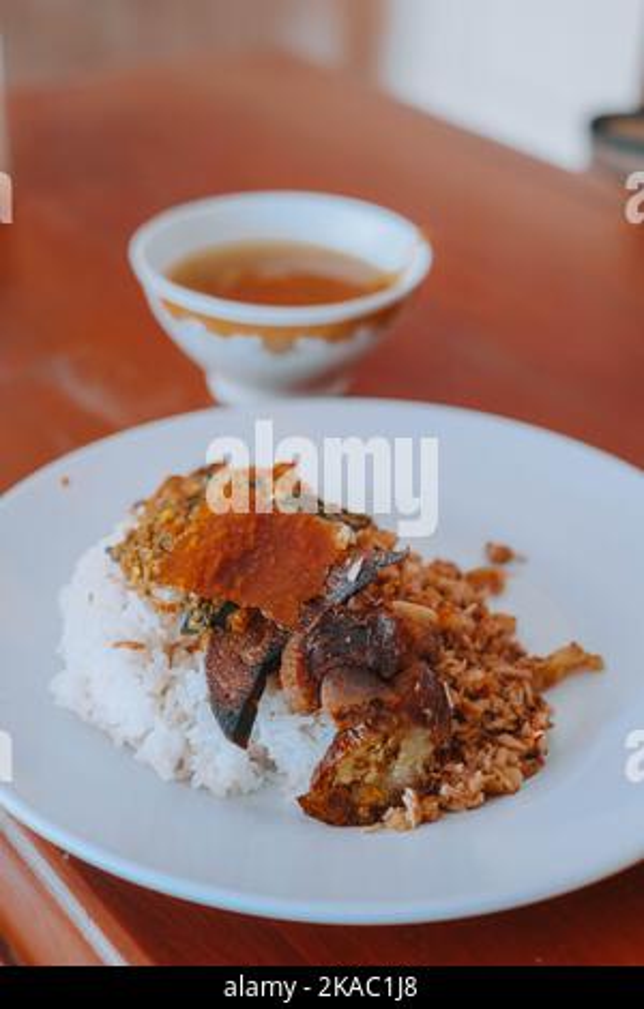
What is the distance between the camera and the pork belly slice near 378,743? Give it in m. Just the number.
0.575
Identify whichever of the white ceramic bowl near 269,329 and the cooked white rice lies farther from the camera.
white ceramic bowl
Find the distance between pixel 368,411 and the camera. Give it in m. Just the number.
0.729
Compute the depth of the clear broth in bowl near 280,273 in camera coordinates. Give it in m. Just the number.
0.813
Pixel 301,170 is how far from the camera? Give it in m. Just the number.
1.028
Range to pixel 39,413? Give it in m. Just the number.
0.780
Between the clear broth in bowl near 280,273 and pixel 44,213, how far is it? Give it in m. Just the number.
0.186
